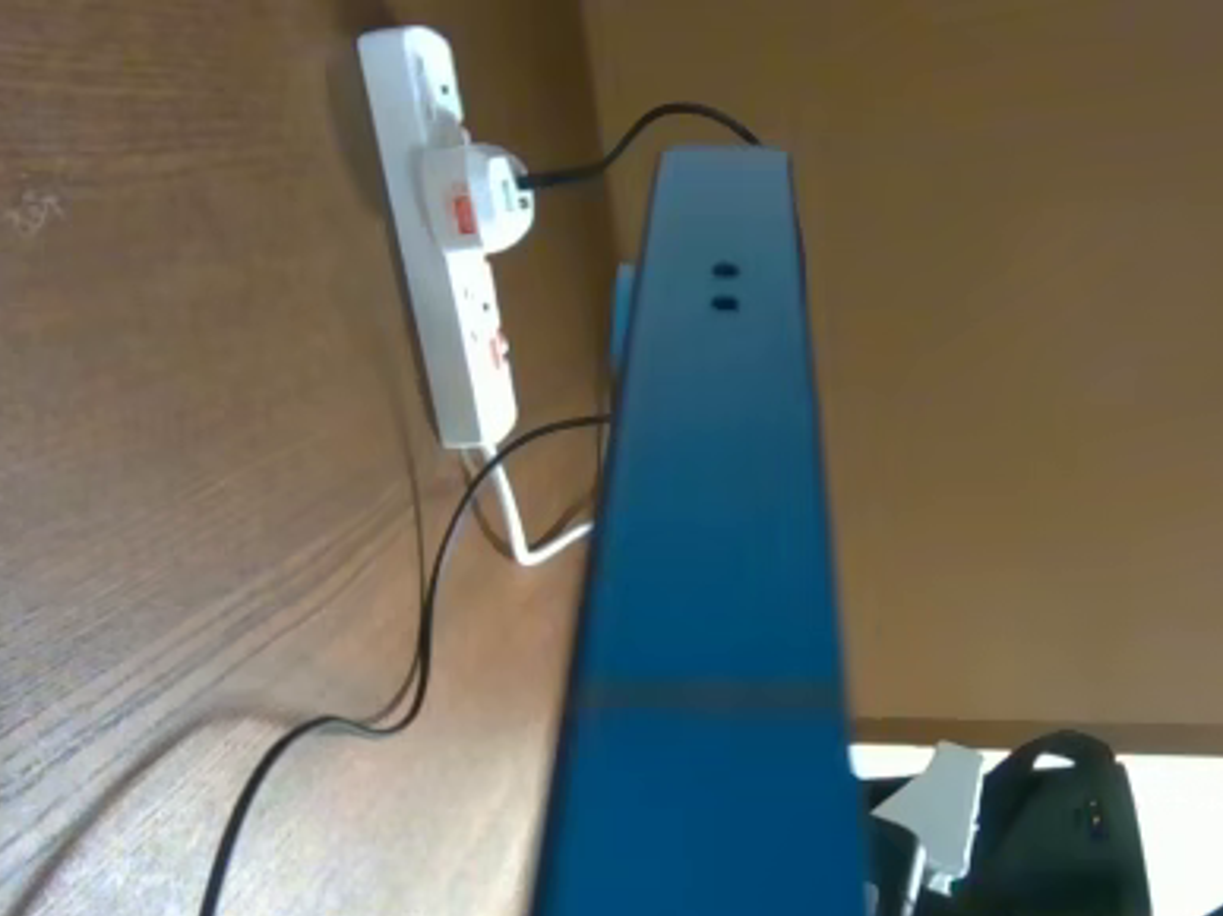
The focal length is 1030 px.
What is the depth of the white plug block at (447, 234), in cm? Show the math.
True size ≈ 6.6 cm
Edges: (400, 244), (530, 218)
Apparent size = √((530 − 400)² + (244 − 218)²) = 133 px
Distance from the camera = focal length × true size / apparent size = 1030 × 6.6 / 133 = 51.1 cm
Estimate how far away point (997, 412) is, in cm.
87.8
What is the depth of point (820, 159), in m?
0.84
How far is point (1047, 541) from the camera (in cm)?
91.0
